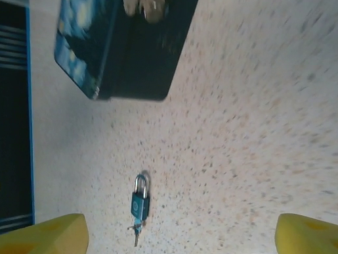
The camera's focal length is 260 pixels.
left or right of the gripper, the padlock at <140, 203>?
Left.

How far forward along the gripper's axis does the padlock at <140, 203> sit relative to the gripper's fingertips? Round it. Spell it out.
Fifteen centimetres.

